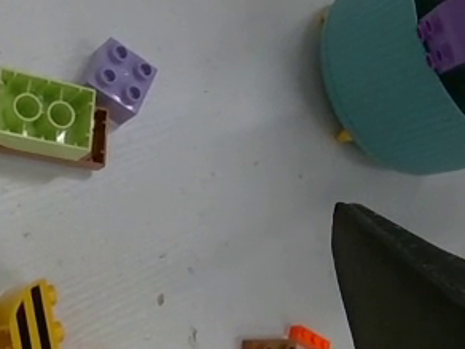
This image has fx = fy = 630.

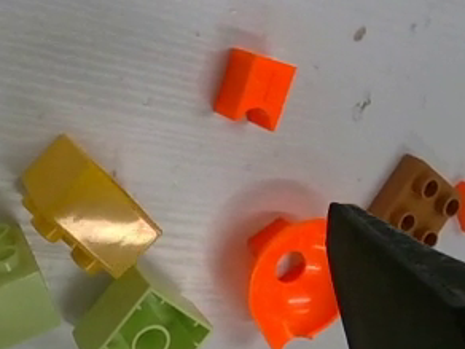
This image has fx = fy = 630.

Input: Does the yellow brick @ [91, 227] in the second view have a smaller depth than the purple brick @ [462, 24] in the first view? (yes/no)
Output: Yes
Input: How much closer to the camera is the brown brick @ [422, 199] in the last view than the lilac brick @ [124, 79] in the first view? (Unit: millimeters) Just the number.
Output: 82
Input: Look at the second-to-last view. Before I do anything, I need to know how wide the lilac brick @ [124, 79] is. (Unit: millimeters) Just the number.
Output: 34
